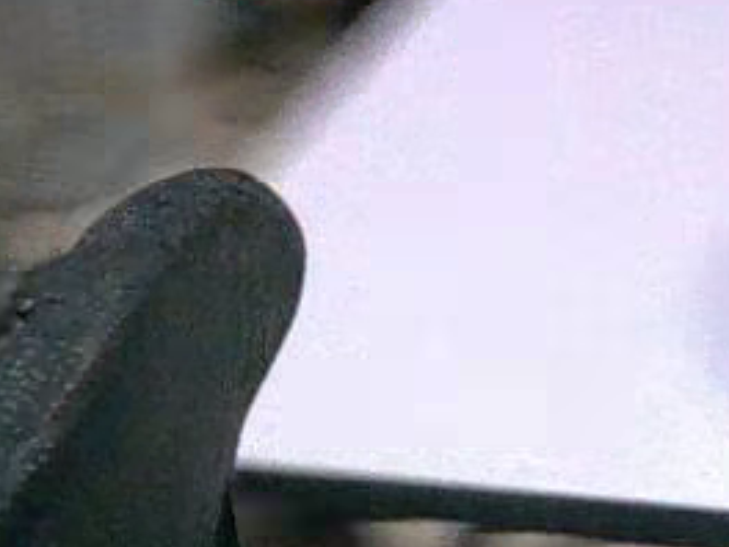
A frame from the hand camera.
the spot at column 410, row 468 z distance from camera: 13 inches
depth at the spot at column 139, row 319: 3 inches
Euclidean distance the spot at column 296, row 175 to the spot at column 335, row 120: 2 inches
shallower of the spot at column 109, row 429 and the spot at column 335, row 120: The spot at column 109, row 429
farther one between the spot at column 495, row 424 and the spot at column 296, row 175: The spot at column 296, row 175
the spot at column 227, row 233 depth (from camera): 4 inches
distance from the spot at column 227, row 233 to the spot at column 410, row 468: 10 inches
